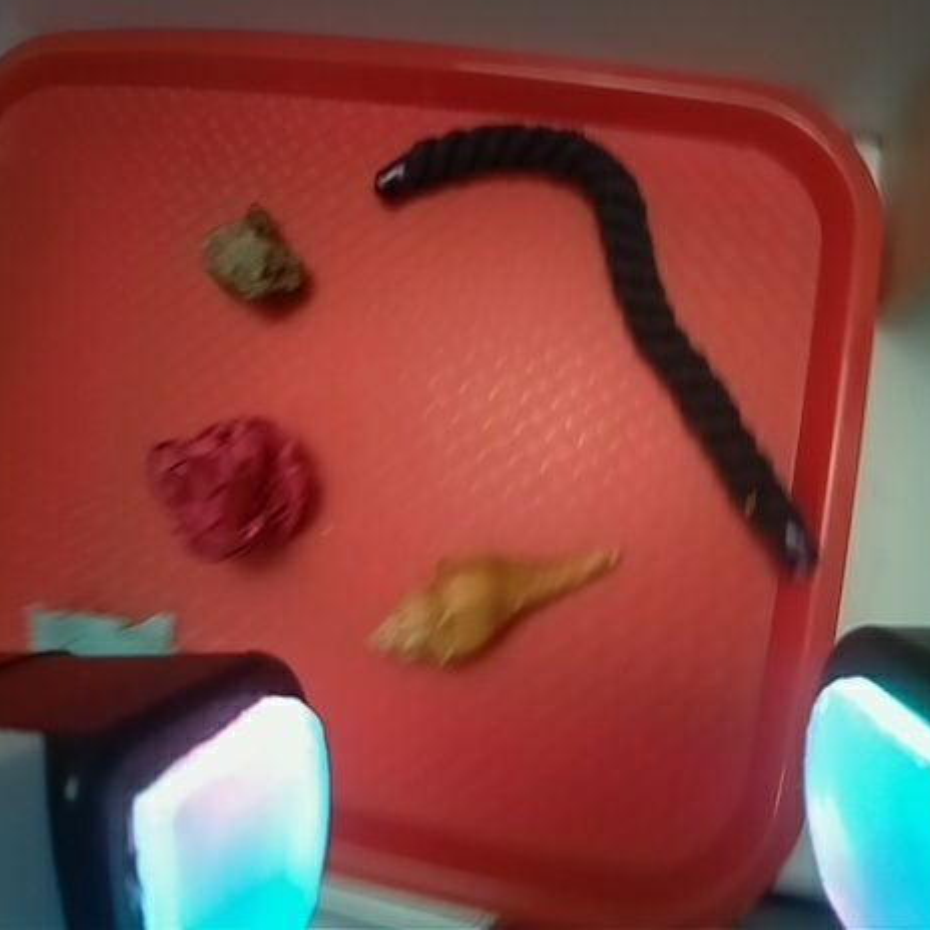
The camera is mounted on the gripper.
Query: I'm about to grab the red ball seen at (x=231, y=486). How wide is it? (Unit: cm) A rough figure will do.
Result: 5 centimeters
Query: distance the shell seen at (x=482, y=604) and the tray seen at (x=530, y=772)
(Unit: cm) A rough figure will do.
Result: 7 centimeters
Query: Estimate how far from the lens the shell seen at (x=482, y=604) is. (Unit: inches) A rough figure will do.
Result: 8 inches
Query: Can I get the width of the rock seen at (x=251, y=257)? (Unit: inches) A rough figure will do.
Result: 1 inch
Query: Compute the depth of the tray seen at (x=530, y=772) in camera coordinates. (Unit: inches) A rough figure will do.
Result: 9 inches
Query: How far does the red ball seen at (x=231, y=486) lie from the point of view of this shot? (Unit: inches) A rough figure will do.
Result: 8 inches
